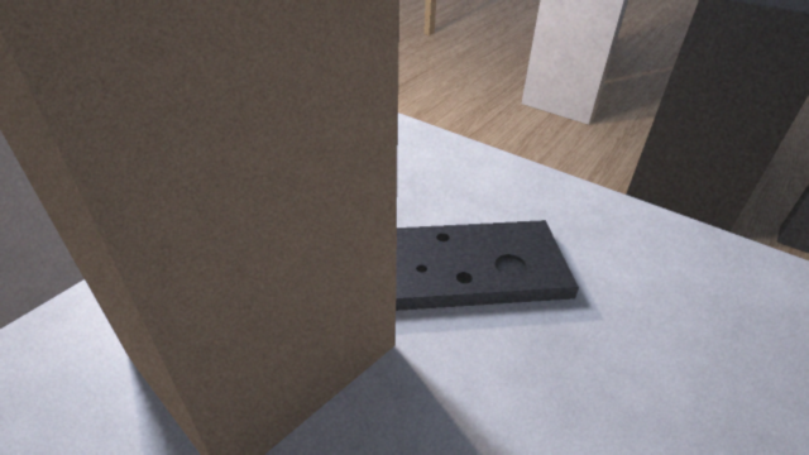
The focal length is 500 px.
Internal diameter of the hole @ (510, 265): 0.8 inches
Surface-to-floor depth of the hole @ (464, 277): 0.3 inches
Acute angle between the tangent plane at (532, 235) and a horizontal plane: 0 degrees
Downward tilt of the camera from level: 40 degrees
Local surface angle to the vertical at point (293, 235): 0 degrees
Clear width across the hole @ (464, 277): 0.4 inches
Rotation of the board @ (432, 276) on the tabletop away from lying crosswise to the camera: 6 degrees
